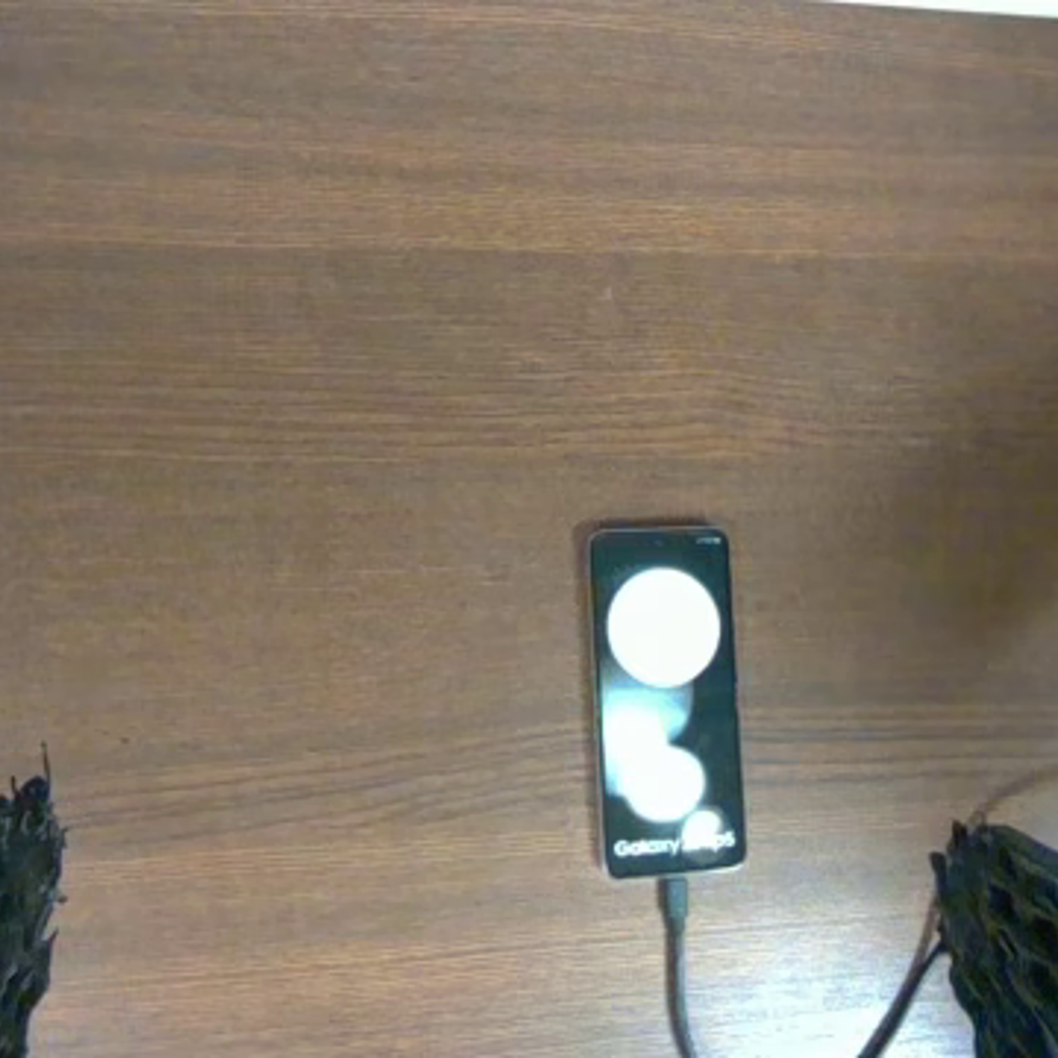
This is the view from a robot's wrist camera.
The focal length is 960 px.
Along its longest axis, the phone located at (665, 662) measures 164 mm.
